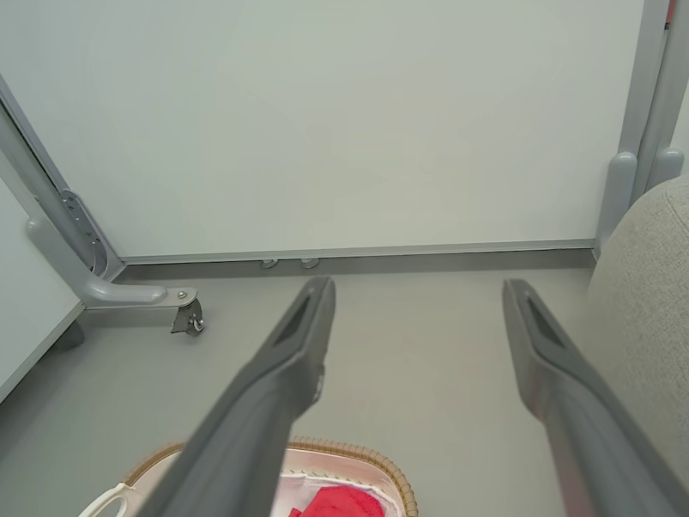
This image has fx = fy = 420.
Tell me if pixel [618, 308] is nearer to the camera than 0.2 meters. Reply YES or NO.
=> NO
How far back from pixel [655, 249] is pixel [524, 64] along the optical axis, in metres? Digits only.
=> 0.220
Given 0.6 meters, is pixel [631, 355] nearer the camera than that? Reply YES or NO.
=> YES
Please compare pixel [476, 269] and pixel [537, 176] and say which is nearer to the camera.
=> pixel [537, 176]
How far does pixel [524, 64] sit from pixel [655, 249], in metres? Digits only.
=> 0.336
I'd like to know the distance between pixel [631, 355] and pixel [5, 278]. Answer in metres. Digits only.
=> 0.826
